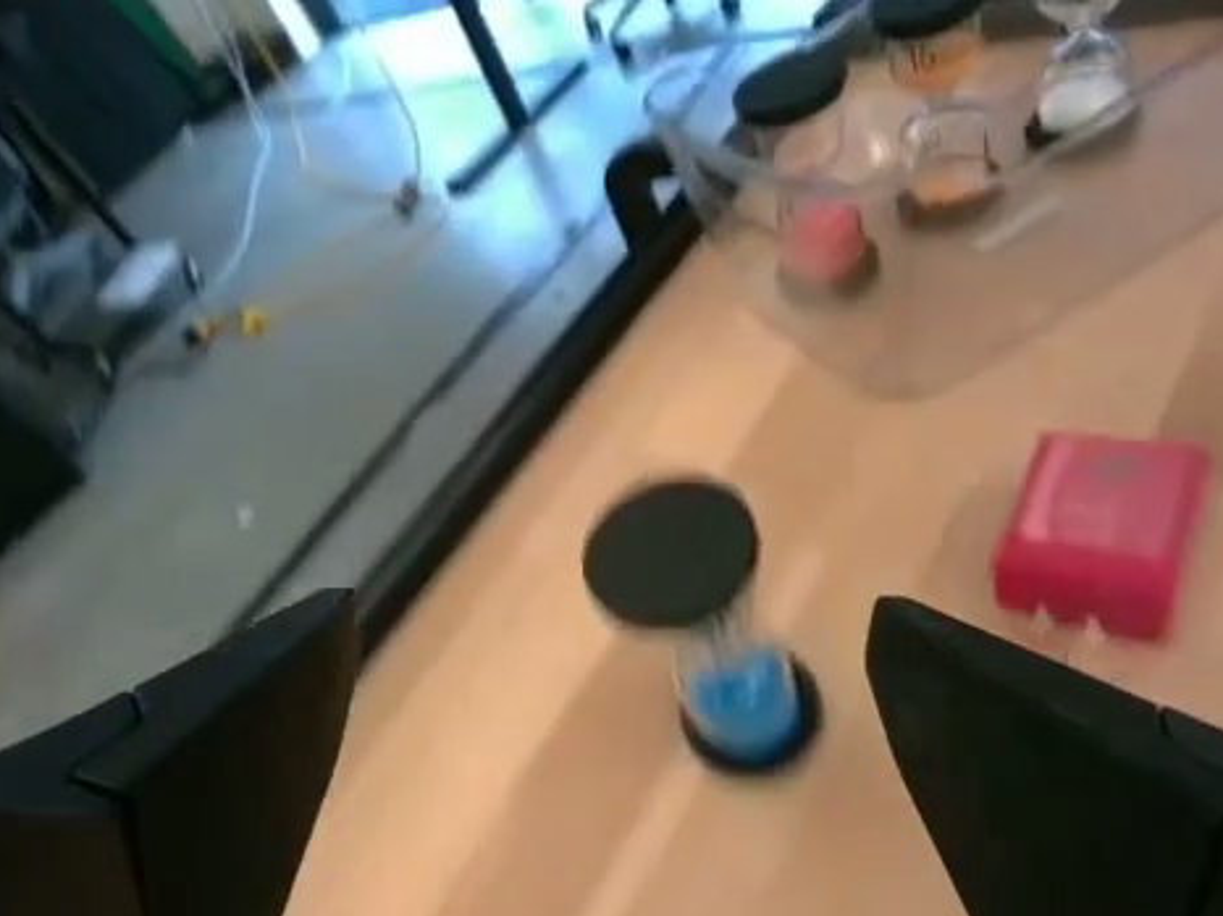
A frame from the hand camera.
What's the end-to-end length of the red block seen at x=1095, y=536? around 0.060 m
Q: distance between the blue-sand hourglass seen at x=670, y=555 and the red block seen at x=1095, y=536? around 0.133 m
